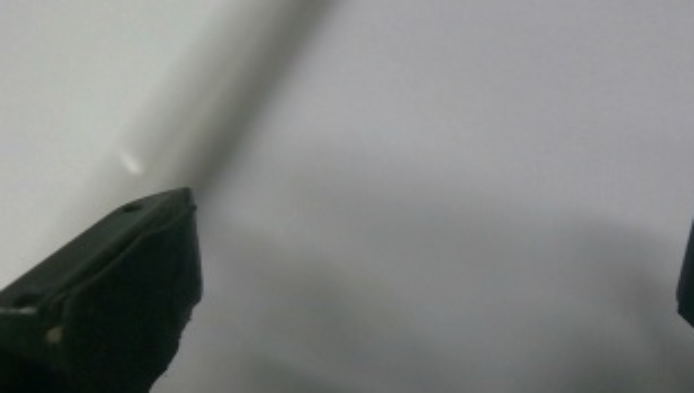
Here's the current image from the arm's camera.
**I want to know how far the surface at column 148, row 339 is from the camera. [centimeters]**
It's 7.4 cm away.

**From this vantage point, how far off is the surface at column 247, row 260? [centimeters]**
About 12.2 cm from the camera.

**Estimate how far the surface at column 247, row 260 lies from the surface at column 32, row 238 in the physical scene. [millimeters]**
Roughly 53 mm.

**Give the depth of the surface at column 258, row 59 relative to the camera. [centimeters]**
15.4 cm from the camera.

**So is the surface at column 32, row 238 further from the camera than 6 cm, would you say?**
Yes

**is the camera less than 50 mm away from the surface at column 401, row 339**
No

